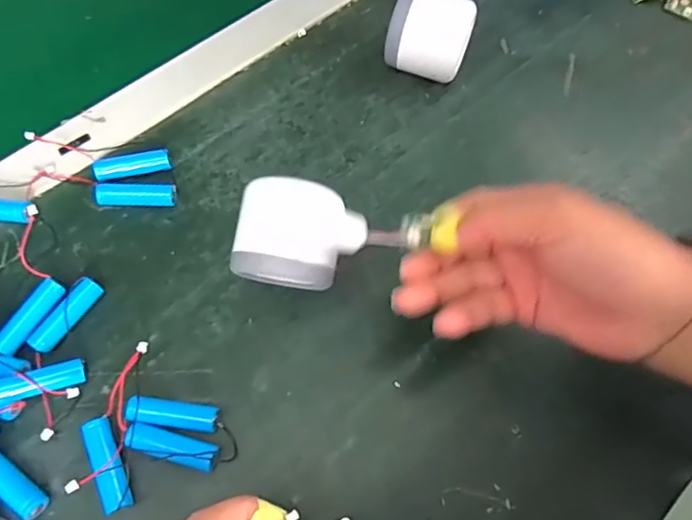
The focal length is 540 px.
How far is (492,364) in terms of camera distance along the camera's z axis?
33.2 cm

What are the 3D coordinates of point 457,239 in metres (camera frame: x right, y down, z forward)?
(0.054, -0.010, 0.261)

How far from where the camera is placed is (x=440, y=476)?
0.999 ft

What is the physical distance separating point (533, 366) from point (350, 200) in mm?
163

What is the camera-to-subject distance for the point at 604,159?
0.396 m

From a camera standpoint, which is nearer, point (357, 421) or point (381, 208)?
point (357, 421)

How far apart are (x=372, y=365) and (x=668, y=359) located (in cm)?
15.9

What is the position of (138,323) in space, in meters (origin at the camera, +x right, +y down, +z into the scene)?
(-0.130, 0.040, 0.339)

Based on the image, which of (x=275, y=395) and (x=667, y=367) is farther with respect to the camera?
(x=275, y=395)

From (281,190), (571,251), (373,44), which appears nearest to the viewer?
(571,251)

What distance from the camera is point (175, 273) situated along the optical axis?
1.161 ft

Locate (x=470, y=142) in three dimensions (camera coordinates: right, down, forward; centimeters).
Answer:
(9.2, -8.6, 39.7)

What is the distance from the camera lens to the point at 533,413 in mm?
321

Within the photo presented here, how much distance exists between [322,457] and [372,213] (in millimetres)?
162

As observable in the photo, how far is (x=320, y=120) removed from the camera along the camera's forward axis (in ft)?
1.327

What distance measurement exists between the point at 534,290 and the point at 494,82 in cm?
21.2

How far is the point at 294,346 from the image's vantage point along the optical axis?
33.6 centimetres

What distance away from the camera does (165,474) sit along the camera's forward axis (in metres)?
0.303

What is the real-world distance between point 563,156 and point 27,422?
1.290 feet

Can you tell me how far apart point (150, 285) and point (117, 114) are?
0.140 meters

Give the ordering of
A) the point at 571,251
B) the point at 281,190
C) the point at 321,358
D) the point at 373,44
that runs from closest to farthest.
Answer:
the point at 571,251, the point at 281,190, the point at 321,358, the point at 373,44

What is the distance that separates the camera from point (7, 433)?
1.012 feet

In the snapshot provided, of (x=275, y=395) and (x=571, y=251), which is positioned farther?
(x=275, y=395)
